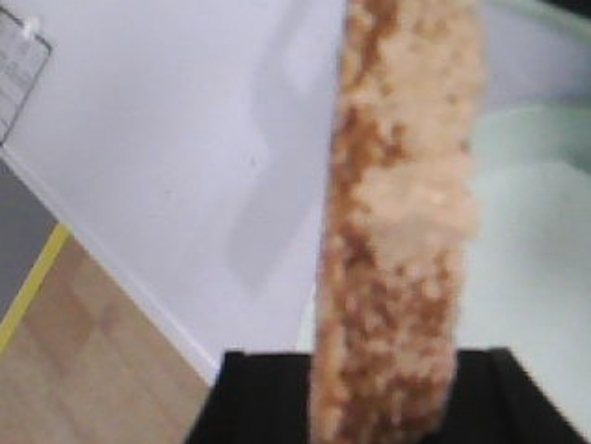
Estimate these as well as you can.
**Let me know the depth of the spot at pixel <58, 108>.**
0.524 meters

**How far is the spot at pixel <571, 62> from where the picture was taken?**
0.307 meters

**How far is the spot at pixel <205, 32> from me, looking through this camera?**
0.450 meters

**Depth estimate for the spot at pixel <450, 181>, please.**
0.081 meters

